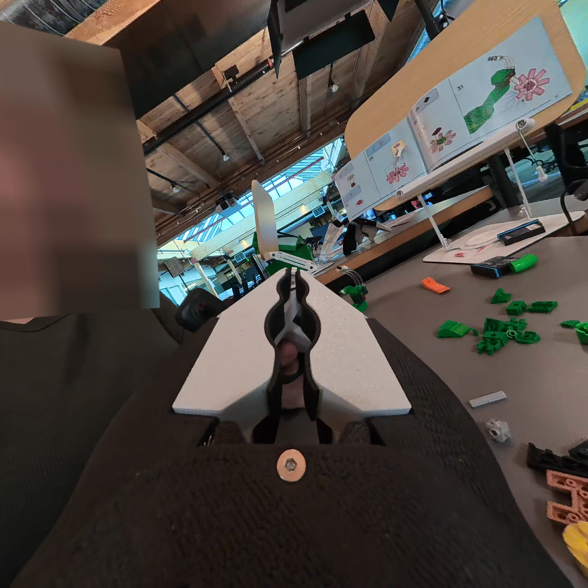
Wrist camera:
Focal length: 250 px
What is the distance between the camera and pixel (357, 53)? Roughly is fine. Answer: about 446 cm
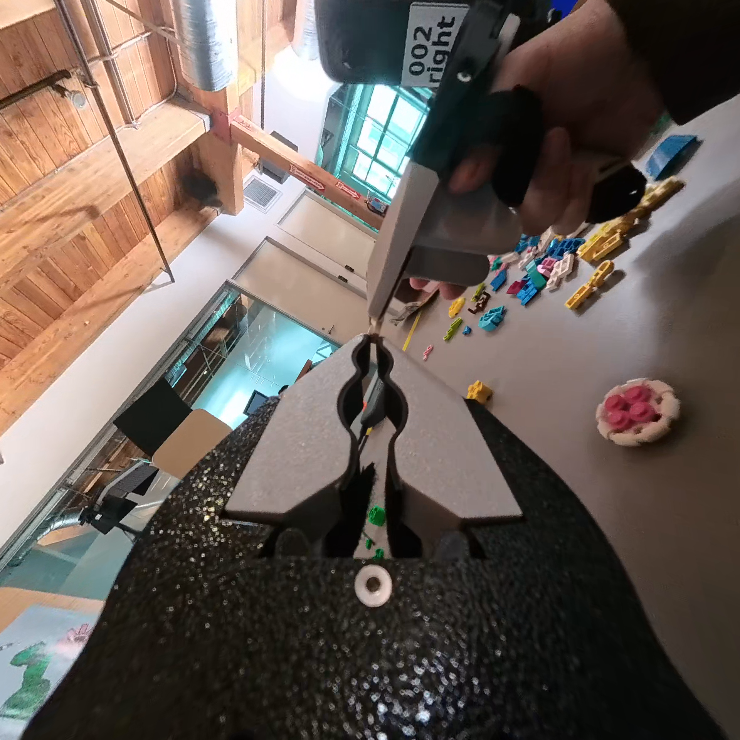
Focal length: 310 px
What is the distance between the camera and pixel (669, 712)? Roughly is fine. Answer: about 4 cm
